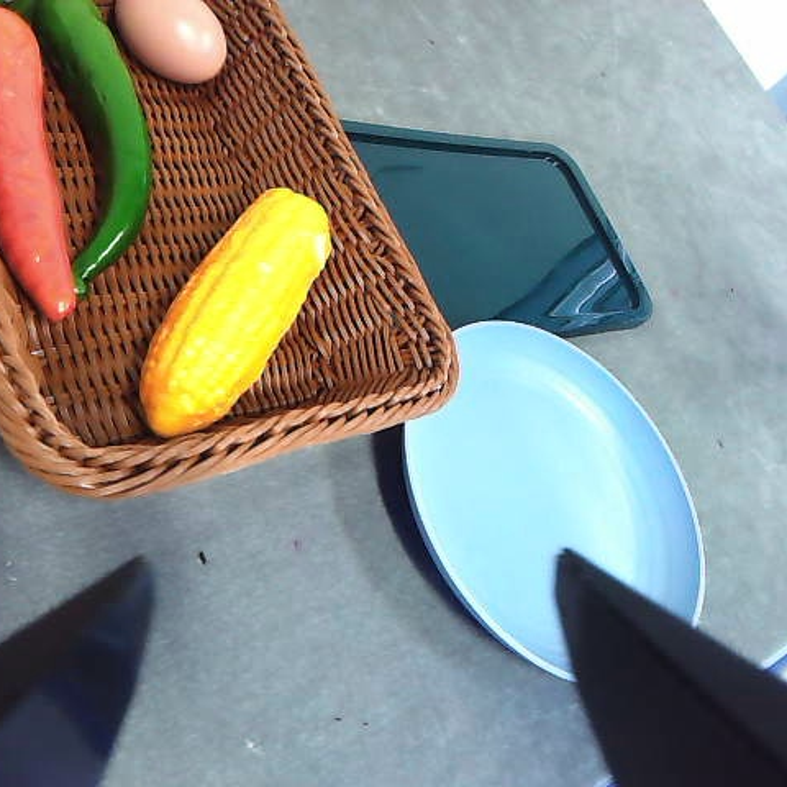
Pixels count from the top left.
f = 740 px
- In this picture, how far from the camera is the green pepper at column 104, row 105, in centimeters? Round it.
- 34 centimeters
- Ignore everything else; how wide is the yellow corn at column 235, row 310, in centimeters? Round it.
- 4 centimeters
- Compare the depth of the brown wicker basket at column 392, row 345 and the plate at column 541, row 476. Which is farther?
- the plate
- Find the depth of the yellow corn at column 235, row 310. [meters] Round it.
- 0.30 meters
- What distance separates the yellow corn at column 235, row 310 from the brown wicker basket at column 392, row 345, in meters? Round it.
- 0.08 meters
